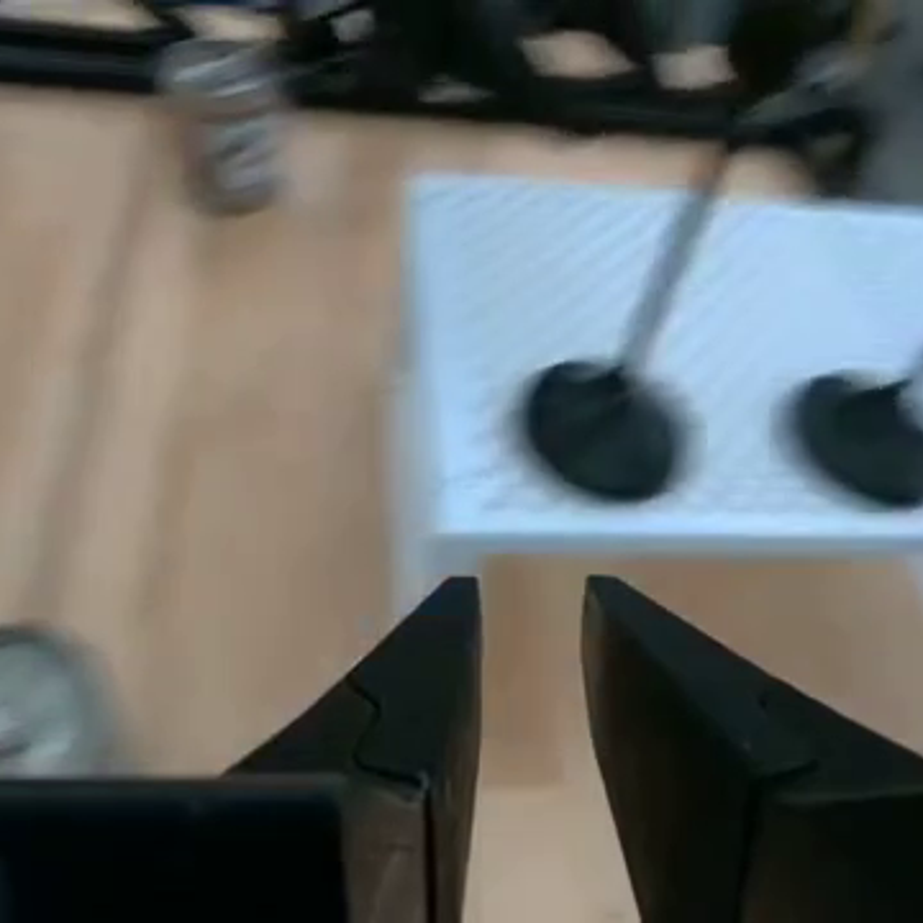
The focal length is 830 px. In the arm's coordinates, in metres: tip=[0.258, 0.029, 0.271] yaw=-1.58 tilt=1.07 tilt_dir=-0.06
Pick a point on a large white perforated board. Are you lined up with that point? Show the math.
Large white perforated board: at (826, 285)
Where the gripper would land if lowered straight down: below the image
Error right in the image: about 0.190 m
Error up in the image: about 0.276 m
Image right, in the arm's axes = (cos(yaw), sin(yaw)) = (cos(-1.58), sin(-1.58)) = (-0.009, -1.000)
Image up, in the arm's axes = (-sin(yaw), cos(yaw)) = (1.000, -0.009)
Move = error right * image right + error up * image up = 0.190 * (-0.009, -1.000) + 0.276 * (1.000, -0.009) = (0.274, -0.192) m
Target = tip + move = (0.258, 0.029) + (0.274, -0.192) = (0.532, -0.163) m
Length of the move = sqrt(0.274^2 + (-0.192)^2) = 0.335 m
Lined up (within 0.02 m)? 0.335 >= 0.02, so no
